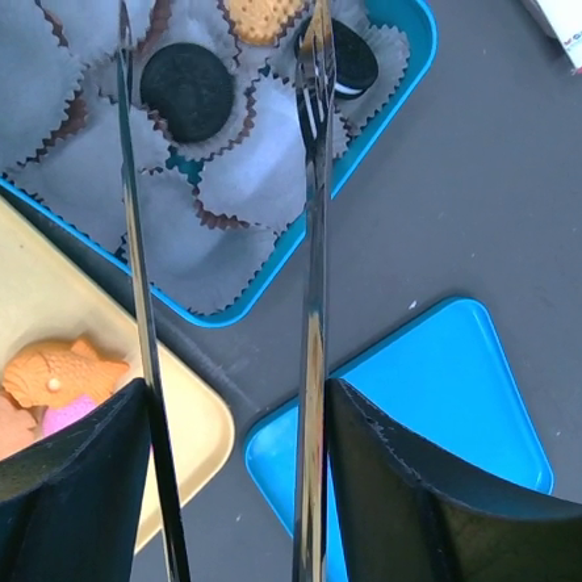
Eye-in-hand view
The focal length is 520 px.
Question: Scanning this image right to left, as in Arabic, would you reach the black cookie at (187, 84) after or before the centre?
Answer: After.

Question: Would tapping the black cookie from the right move it closer to the middle of the image?
Answer: No.

